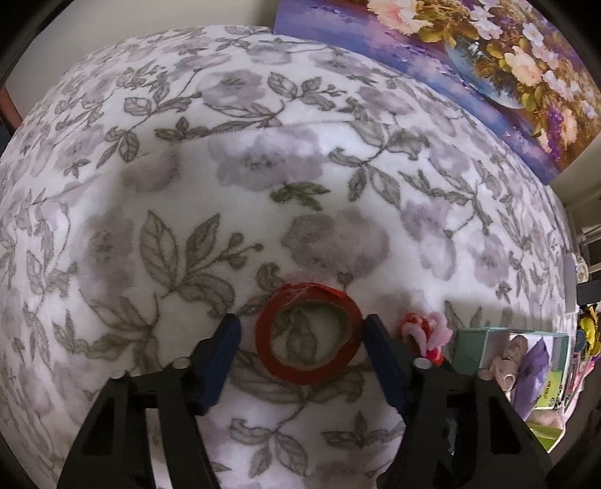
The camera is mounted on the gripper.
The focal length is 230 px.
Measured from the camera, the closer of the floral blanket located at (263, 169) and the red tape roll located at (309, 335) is the red tape roll.
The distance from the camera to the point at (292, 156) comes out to 6 inches.
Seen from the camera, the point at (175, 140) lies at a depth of 6 inches.
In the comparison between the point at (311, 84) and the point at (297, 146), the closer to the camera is the point at (297, 146).
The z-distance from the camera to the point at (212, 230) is 5 inches.
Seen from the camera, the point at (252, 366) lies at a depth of 5 inches.
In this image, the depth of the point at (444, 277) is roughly 6 inches.
